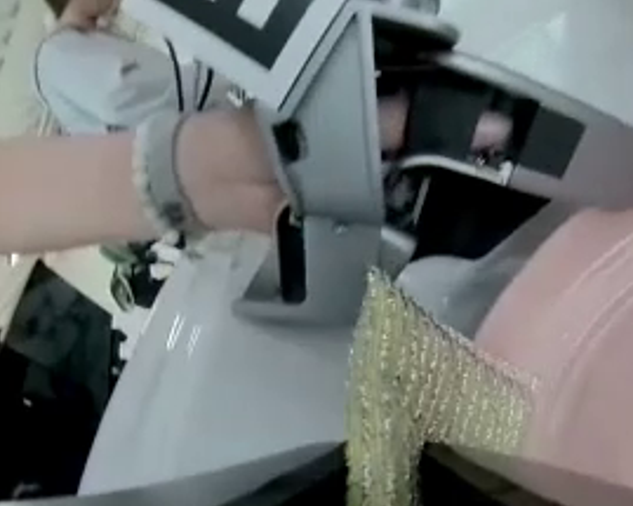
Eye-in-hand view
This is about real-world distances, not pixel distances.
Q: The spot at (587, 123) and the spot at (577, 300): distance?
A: That's roughly 7.8 centimetres.
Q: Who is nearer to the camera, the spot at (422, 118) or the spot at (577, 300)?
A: The spot at (422, 118), by the look of it.
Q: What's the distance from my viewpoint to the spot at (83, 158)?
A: It's roughly 17.6 centimetres from the lens.
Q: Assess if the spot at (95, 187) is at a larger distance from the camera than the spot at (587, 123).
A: Yep
